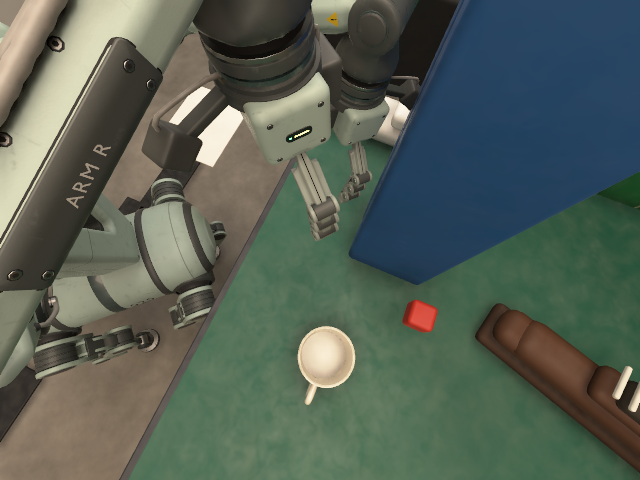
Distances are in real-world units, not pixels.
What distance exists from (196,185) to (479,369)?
1.422 meters

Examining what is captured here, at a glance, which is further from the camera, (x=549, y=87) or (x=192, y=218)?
(x=192, y=218)

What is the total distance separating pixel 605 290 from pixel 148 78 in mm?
901

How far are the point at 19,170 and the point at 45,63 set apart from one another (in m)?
0.032

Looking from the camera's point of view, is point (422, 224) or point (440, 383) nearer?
point (422, 224)

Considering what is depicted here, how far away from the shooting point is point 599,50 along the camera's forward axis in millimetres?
165

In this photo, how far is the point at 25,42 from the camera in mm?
80

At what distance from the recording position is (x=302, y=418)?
55.7 cm

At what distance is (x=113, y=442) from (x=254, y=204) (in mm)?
1115

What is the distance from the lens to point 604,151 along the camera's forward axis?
215 millimetres

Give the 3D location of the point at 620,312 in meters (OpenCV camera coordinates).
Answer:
(0.645, 0.156, 0.650)

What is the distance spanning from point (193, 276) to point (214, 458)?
0.444 meters

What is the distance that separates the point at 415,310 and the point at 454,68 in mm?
378

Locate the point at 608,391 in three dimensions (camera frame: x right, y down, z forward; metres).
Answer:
(0.463, 0.243, 0.487)

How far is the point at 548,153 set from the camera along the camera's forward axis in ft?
0.771

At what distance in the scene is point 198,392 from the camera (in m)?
0.563

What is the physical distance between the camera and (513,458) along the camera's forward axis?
21.75 inches

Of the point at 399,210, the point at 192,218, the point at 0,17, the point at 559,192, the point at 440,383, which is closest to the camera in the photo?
the point at 559,192

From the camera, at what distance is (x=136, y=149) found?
1.578 metres

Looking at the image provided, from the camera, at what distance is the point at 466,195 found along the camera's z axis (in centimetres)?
31.9

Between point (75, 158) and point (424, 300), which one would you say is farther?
point (424, 300)

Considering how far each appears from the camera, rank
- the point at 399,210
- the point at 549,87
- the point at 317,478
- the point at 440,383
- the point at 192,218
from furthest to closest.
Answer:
1. the point at 192,218
2. the point at 440,383
3. the point at 317,478
4. the point at 399,210
5. the point at 549,87

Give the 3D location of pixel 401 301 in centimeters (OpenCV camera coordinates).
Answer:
(17.1, 12.9, 63.6)
